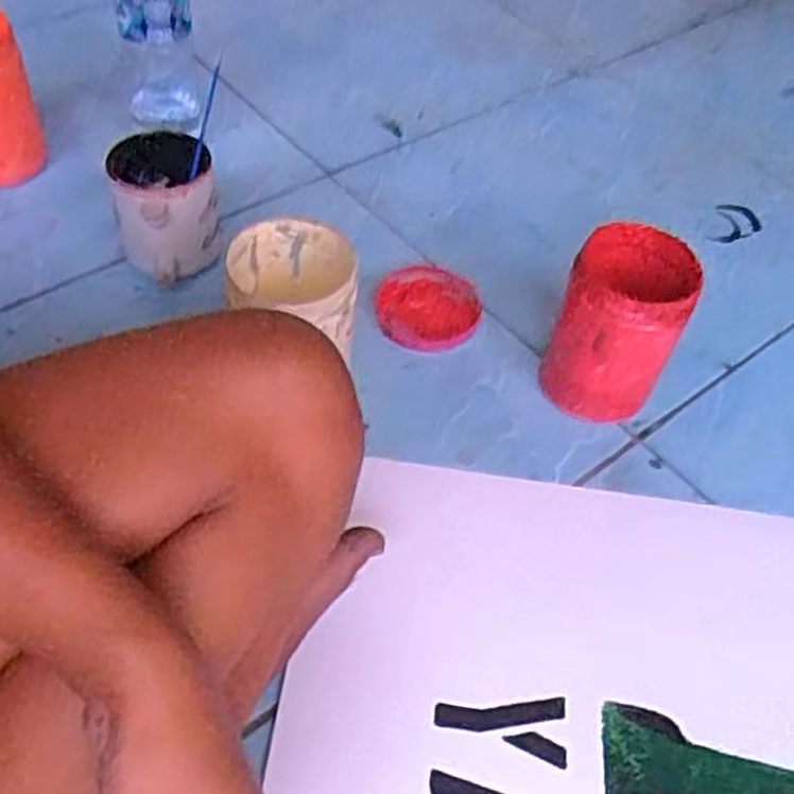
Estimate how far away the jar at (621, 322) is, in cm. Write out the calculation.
Opposite edges: (658, 228), (575, 416)
Physical span ≈ 15.5 cm
Span in pixels = √((658 − 575)² + (416 − 228)²) = 206 px
Focal length ≈ 850 px
Distance from the camera = focal length × physical span ÷ span in pixels = 850 × 15.5 ÷ 206 = 64.0 cm
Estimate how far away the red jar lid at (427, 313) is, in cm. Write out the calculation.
Opposite edges: (373, 306), (482, 306)
Physical span ≈ 9.3 cm
Span in pixels = 482 − 373 = 109 px
Distance from the camera = focal length × physical span ÷ span in pixels = 850 × 9.3 ÷ 109 = 72.5 cm
